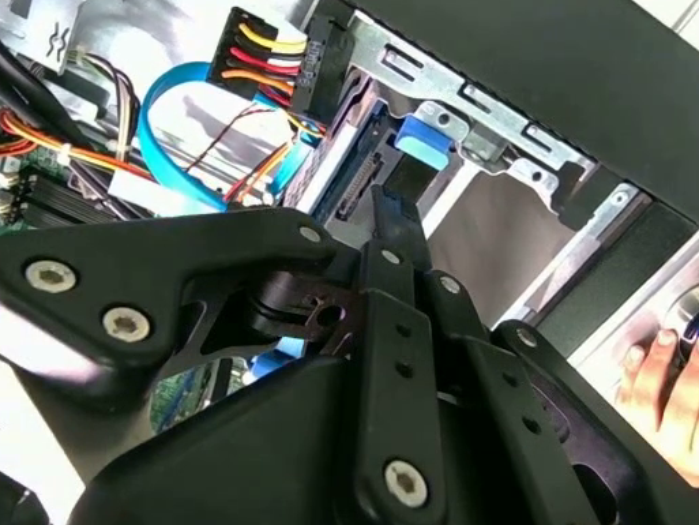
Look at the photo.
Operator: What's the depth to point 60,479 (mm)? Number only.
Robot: 67
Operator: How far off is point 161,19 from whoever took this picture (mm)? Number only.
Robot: 287
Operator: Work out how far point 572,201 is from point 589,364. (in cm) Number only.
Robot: 30.6
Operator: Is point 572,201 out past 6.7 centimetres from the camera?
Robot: Yes.
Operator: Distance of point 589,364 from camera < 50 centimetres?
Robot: Yes.
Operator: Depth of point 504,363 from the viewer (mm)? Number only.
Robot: 100
